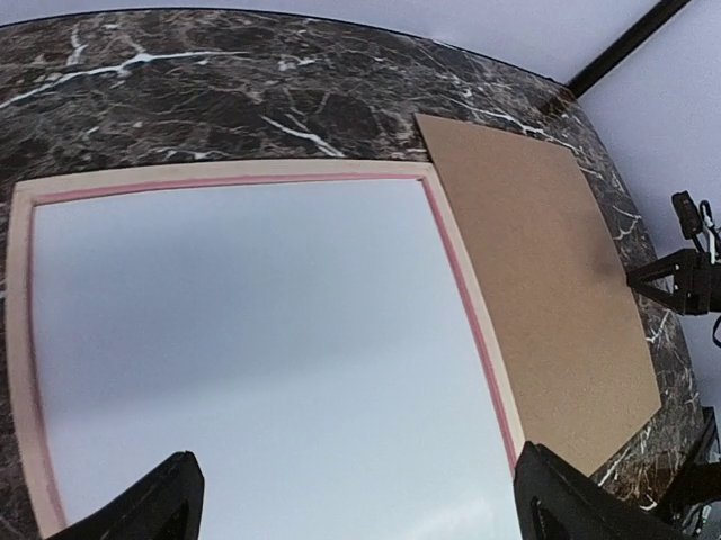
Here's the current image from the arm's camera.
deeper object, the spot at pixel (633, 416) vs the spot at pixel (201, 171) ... spot at pixel (633, 416)
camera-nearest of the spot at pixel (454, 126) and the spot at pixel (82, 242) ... spot at pixel (82, 242)
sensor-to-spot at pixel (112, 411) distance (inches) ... 7.3
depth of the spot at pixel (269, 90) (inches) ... 12.5
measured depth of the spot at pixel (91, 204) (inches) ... 8.6
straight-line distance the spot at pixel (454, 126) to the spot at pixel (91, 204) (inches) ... 14.2
